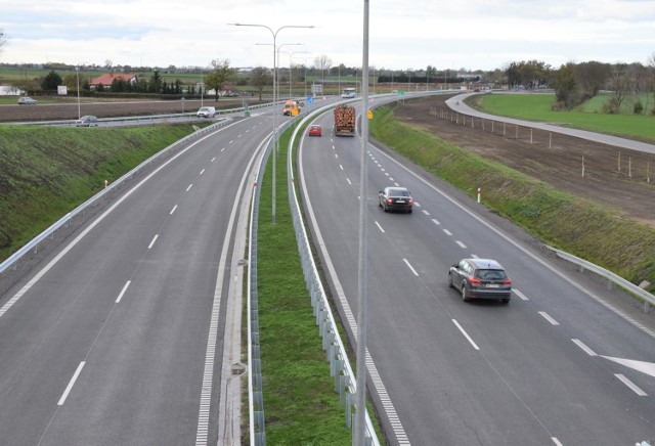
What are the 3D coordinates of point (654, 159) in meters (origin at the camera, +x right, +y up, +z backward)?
(26.26, 5.14, -60.00)

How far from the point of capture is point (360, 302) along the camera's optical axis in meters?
12.4

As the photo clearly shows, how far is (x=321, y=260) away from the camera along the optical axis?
29.9 meters

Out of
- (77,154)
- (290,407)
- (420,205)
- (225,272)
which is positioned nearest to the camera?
(290,407)

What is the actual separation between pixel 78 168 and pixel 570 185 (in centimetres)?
3118

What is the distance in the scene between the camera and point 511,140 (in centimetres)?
7438

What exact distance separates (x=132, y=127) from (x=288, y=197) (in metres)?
32.9

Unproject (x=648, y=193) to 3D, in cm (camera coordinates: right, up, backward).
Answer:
(1857, 169, -4325)

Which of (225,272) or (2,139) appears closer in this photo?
(225,272)

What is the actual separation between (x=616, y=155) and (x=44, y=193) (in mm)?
45023

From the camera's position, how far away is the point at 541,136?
79062 millimetres

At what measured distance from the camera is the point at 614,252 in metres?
31.3

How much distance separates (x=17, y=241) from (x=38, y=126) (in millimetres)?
24161

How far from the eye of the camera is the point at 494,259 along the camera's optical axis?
30.3 meters

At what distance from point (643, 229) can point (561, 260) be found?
14.0ft

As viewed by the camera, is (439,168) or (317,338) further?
(439,168)

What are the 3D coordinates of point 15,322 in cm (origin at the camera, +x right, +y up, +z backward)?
(-922, -295, -2211)

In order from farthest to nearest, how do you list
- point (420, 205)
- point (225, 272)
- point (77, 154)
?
point (77, 154), point (420, 205), point (225, 272)

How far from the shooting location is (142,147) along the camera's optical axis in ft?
205

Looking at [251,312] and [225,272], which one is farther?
[225,272]

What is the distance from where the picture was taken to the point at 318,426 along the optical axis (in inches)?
607

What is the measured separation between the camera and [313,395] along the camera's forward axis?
56.0 feet

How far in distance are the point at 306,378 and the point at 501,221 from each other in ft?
74.0
